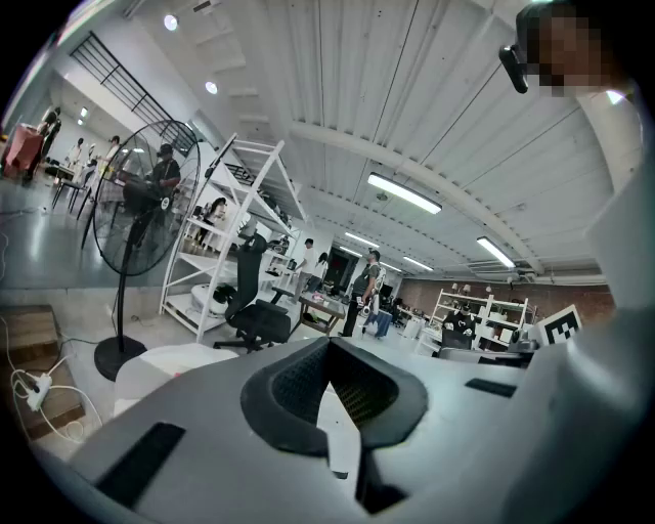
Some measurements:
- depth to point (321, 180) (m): 3.47
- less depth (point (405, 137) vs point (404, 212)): point (405, 137)
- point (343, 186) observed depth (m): 3.40
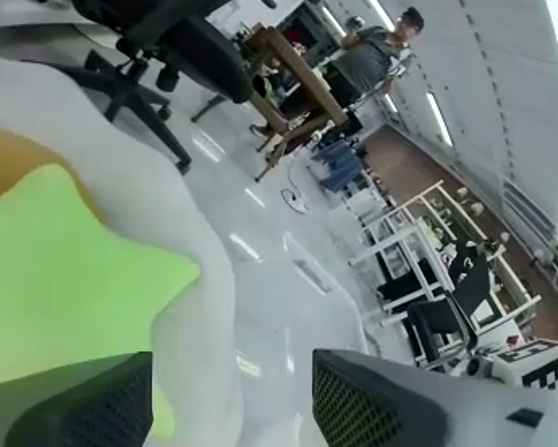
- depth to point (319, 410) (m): 0.08
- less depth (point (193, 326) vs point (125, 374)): point (125, 374)
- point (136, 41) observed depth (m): 0.38
